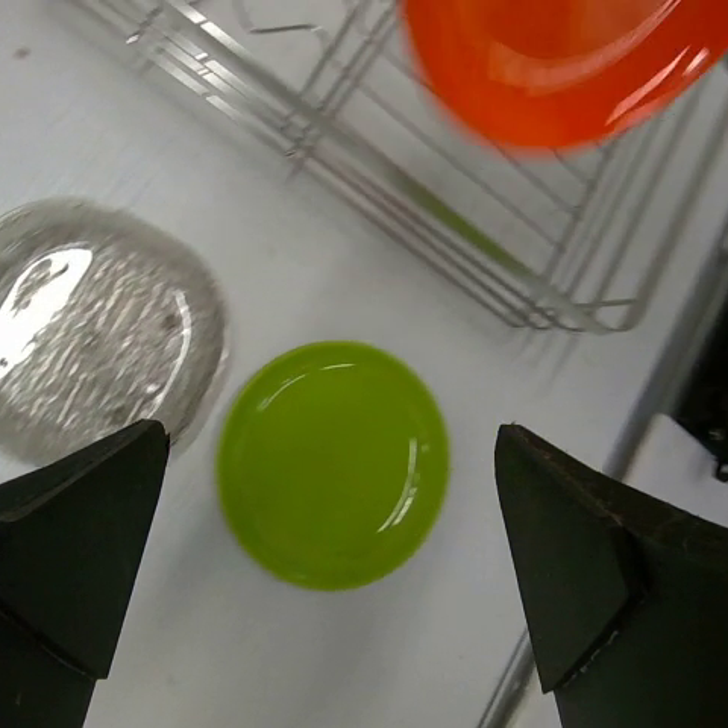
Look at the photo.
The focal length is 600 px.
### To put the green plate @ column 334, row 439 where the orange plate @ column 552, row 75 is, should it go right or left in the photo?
right

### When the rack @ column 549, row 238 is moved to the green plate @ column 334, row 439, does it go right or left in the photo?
left

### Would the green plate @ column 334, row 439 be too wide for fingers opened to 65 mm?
yes

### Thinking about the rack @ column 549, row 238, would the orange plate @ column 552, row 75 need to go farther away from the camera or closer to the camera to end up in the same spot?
farther

